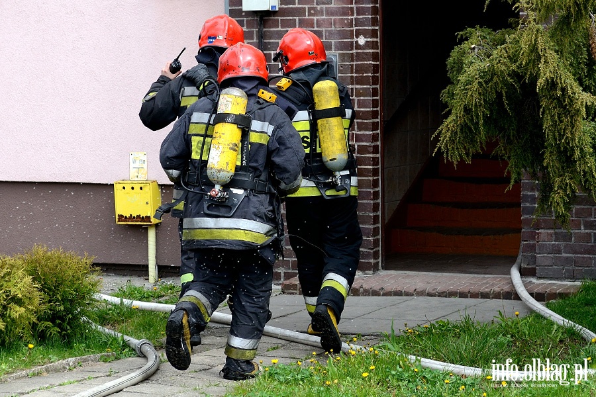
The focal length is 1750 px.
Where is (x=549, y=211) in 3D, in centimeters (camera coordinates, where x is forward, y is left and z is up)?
(1031, -148, -8)

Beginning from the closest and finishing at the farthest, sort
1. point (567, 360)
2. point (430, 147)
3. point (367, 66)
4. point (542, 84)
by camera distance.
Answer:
point (542, 84), point (567, 360), point (367, 66), point (430, 147)

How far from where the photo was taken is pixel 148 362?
10.8m

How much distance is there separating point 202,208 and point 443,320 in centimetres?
287

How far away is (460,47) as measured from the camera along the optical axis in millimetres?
9852

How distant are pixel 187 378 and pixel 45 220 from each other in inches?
331

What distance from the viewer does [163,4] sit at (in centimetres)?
1733

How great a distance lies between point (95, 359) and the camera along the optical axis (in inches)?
447

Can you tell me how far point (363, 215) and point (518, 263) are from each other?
1.59 metres

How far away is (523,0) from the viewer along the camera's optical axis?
8.75m

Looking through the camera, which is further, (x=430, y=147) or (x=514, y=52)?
(x=430, y=147)

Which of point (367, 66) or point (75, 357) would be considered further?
point (367, 66)

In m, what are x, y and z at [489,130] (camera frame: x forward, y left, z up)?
(9.61, -1.05, 0.38)

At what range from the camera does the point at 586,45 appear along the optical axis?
925 centimetres

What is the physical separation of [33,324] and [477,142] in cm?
362

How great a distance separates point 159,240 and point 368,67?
3.28m

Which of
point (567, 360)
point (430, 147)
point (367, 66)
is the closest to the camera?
point (567, 360)

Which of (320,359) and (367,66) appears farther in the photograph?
(367,66)

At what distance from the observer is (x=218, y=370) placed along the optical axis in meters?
10.9

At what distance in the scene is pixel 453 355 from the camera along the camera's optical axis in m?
10.3

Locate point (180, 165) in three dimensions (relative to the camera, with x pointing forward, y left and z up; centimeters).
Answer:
(1074, 72, 21)

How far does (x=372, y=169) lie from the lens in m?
16.0

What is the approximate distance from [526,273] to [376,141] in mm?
1914
